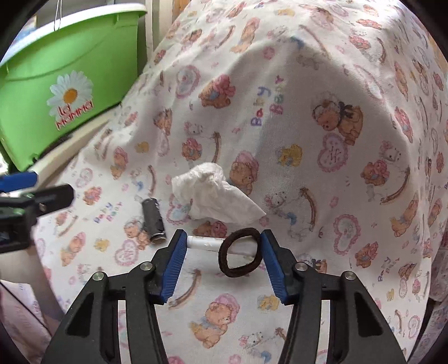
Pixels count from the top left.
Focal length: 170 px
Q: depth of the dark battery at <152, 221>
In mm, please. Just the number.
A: 151
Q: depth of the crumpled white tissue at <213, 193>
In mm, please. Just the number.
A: 130
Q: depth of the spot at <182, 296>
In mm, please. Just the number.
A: 117
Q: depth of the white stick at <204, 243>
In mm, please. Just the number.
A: 115
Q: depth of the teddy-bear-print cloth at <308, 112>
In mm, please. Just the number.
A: 97
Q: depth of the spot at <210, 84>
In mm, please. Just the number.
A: 127
